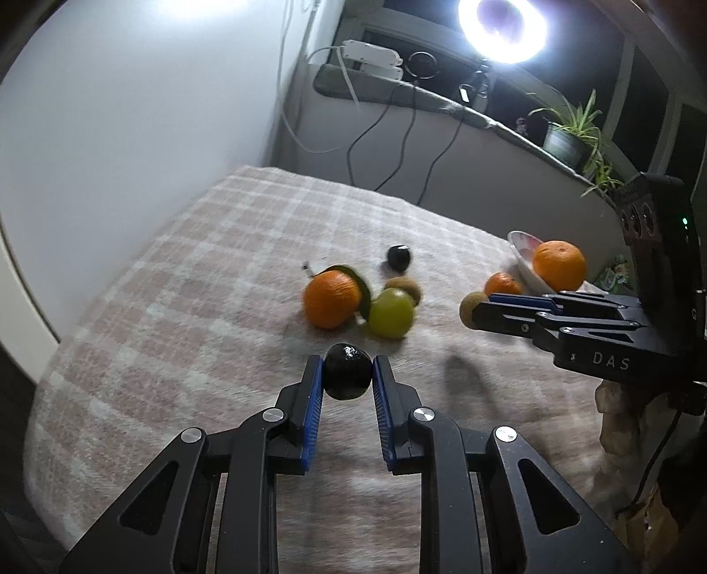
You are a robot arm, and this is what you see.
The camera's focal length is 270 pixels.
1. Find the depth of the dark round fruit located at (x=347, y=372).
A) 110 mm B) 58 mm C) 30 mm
A
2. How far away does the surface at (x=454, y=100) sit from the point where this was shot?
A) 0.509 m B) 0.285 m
A
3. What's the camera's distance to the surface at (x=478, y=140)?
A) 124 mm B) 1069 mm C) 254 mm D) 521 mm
D
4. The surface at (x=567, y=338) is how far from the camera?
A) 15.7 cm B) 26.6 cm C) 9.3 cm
C
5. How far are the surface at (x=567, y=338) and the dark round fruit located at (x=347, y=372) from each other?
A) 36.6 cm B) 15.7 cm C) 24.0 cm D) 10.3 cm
D
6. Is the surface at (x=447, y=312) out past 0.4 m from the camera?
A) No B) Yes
A
